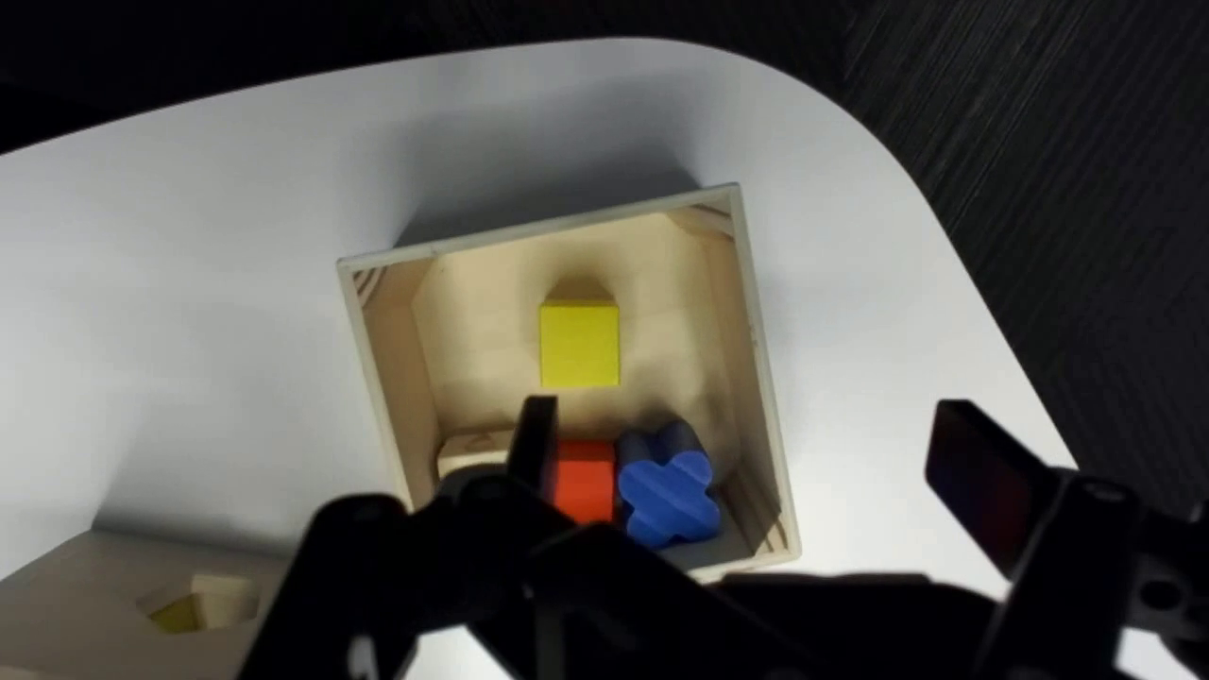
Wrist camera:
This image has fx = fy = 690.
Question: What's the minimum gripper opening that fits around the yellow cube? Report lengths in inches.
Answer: about 1.2 in

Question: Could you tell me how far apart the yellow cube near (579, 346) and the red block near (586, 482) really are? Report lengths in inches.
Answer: about 2.1 in

